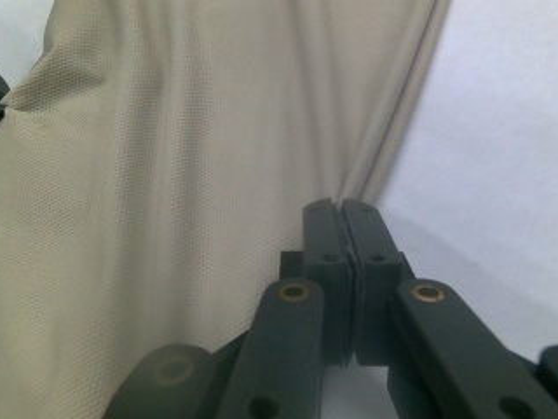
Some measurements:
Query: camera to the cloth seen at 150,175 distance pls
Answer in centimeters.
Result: Around 12.7 cm
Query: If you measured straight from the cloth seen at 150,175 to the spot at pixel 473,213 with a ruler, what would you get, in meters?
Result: Around 0.102 m
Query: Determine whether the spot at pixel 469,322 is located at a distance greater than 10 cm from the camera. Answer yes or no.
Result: No
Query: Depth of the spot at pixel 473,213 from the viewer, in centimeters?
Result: Around 10.9 cm
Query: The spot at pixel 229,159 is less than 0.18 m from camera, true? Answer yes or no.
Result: Yes
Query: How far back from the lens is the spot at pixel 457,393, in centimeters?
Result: Around 4.7 cm
